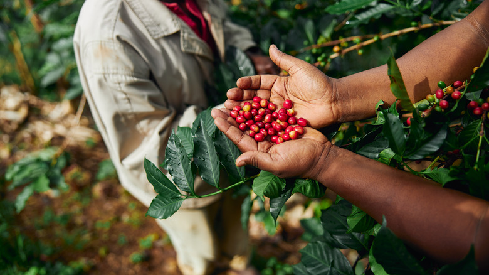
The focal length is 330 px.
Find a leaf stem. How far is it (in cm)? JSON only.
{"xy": [223, 189], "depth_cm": 46.7}
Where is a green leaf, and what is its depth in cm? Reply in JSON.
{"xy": [206, 156], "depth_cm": 48.0}
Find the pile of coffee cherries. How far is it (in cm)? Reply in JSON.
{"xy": [269, 120], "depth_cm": 59.5}
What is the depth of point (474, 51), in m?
0.530
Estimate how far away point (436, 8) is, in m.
0.633
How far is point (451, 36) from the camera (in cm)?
54.2
